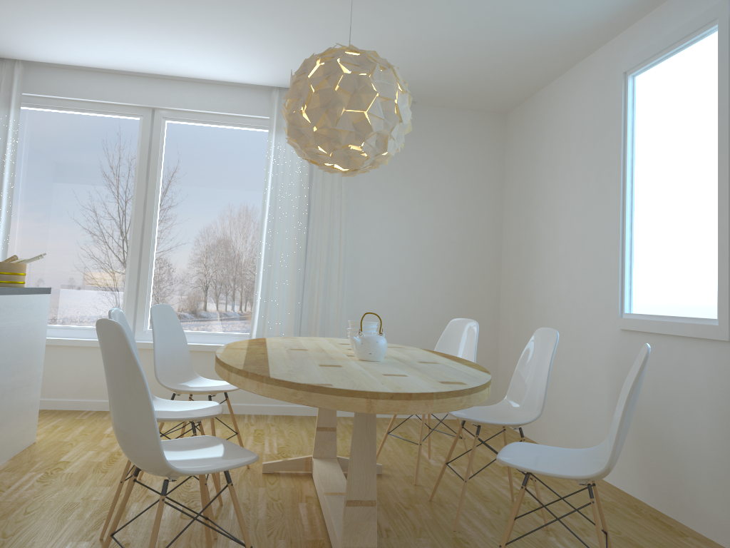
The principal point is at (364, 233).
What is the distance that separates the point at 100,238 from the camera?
16.8ft

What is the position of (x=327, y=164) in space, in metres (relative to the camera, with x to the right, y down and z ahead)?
(-0.18, -0.34, 3.08)

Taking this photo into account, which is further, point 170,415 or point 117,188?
point 117,188

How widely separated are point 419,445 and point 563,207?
6.60 ft

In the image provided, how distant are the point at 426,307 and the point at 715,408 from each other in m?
2.77

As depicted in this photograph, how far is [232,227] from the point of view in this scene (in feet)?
17.4

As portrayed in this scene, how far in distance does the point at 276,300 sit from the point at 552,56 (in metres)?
2.78

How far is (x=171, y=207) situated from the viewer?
5246mm

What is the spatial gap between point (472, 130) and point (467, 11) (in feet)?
6.56

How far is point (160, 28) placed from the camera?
4213mm

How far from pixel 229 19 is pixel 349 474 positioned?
292 centimetres

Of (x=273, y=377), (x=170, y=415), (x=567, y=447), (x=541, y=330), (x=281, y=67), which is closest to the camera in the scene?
(x=273, y=377)

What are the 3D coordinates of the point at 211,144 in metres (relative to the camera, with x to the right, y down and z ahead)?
(-1.30, -0.76, 5.34)

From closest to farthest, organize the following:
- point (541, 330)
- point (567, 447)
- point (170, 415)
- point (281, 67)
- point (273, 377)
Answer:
1. point (273, 377)
2. point (170, 415)
3. point (541, 330)
4. point (567, 447)
5. point (281, 67)

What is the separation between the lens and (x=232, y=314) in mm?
5249

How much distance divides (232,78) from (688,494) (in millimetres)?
4212

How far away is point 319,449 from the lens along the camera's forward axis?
352cm

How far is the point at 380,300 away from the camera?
5371 mm

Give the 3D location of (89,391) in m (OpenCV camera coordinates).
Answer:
(-2.15, 1.23, 4.93)

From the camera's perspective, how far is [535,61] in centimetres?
441

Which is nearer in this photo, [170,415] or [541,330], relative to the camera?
[170,415]

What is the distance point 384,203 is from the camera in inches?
214

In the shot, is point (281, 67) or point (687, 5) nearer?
point (687, 5)
